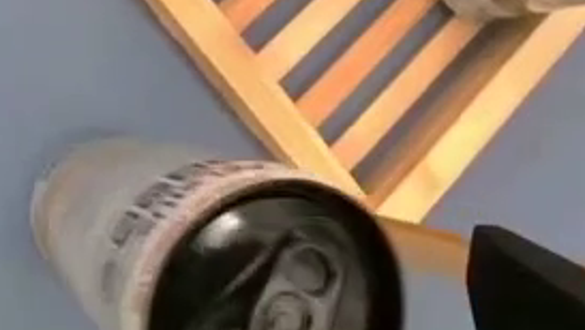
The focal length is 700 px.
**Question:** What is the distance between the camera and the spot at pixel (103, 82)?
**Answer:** 26.8 centimetres

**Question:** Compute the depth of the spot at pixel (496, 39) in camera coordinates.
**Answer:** 33.5 centimetres

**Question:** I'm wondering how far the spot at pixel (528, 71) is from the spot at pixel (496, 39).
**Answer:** 2.3 centimetres

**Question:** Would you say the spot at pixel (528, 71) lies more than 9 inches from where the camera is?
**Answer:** Yes

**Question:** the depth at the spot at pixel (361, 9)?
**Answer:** 31.0 centimetres

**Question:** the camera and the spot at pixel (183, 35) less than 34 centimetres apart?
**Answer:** Yes

